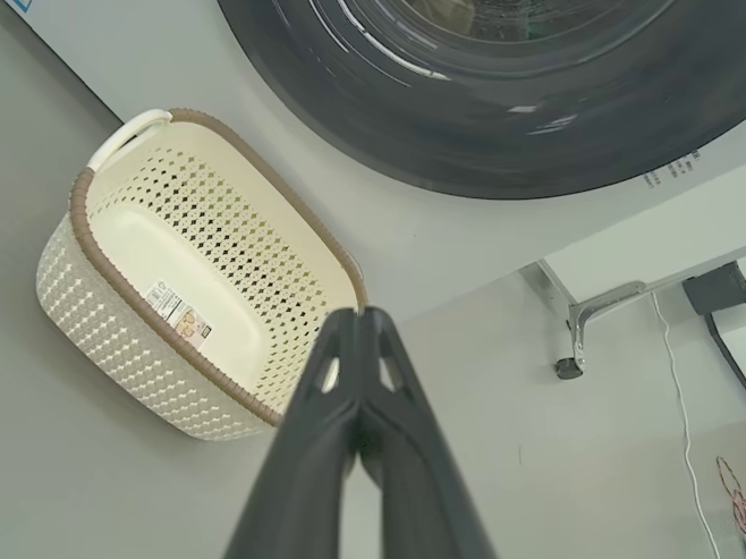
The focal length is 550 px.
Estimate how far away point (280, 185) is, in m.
0.556
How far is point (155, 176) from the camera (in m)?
0.539
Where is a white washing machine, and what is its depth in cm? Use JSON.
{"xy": [496, 32], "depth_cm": 45.1}
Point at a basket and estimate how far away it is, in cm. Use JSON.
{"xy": [198, 273], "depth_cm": 59.4}
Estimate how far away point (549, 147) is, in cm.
42.9
